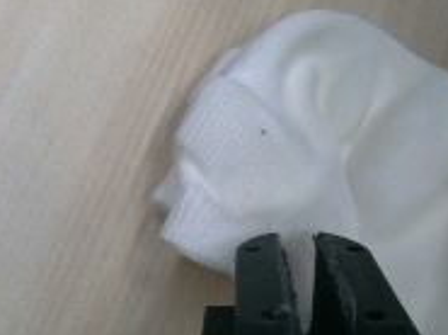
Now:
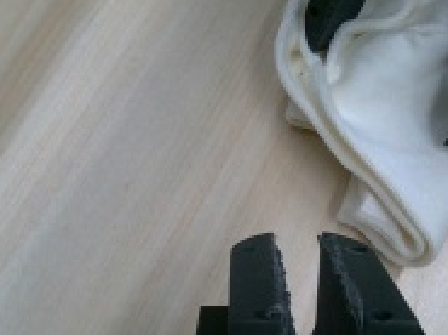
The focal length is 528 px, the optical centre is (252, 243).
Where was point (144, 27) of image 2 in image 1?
out of view
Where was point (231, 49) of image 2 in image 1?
[81, 184]
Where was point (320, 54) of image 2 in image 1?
moved
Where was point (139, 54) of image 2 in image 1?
out of view
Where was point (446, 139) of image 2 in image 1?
moved
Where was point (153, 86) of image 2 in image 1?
out of view
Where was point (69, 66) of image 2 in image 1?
out of view
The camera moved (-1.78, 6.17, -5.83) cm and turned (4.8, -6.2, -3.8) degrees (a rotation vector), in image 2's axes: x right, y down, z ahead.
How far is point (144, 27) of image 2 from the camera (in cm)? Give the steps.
Same point in image 1: out of view, so can't triangulate
Depth ~ 18.0 cm
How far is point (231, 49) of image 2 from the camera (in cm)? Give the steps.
Same point in image 1: (81, 184)
Lens distortion: small
Without the rotation = (81, 184) rotated by (-4.8, 6.2, 3.8) degrees = (146, 221)
Shift in y = 221 - 49 = 172 px
Pixels from centre = 221 - 243 = -22 px
Depth = (focal length * move down - pixels from centre * move ahead) / shift = (528 * 6.17 - (-22) * (-5.83)) / 172 = (3257.76 - 128.26) / 172 = 3129.5 / 172 = 18.2 cm
